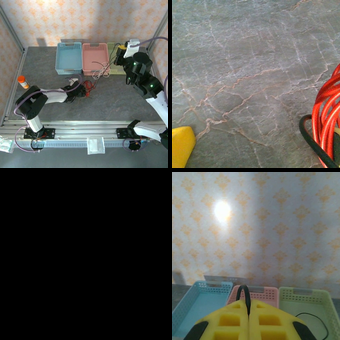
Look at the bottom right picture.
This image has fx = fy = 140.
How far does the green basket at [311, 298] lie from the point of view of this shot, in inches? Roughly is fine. 25 in
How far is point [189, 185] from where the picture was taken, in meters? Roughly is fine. 0.51 m
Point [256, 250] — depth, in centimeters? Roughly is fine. 61 cm
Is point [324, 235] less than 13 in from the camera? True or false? False
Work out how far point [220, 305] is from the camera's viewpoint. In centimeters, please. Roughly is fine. 66 cm
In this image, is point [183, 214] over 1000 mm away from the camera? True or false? False
